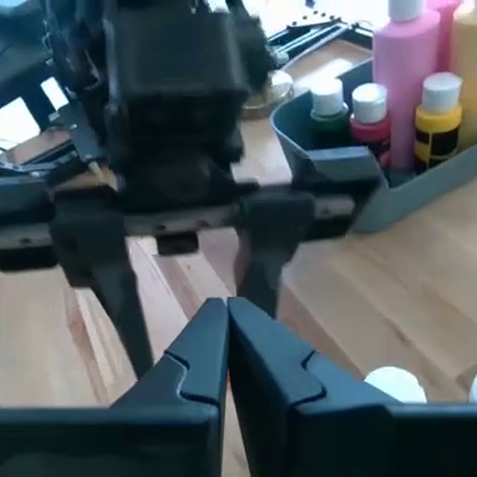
- How long would the yellow bottle at (437, 111) be if I held it up to a ruler (cm)?
- Approximately 7.7 centimeters.
- I'm wondering how far the tall pink bottle at (404, 52) is from the yellow bottle at (437, 111). Give it in cm.
- Approximately 5.5 centimeters.
- How far from the camera would you say the yellow bottle at (437, 111) is (cm)?
- Approximately 34.2 centimeters.
